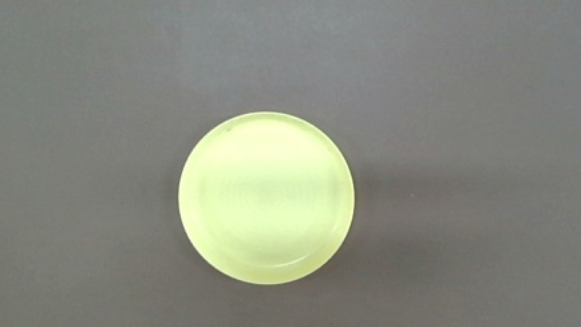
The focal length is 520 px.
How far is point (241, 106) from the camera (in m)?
0.553
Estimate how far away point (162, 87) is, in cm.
55.0
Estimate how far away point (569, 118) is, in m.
0.555
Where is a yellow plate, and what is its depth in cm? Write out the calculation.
Location: (265, 189)
Opposite edges: (204, 136), (327, 259)
Span in the image = sqrt((327 - 204)^2 + (259 - 136)^2) = 174 px
True span ≈ 18.6 cm
Depth = focal length * true span / span in the image = 520 * 18.6 / 174 = 55.6 cm
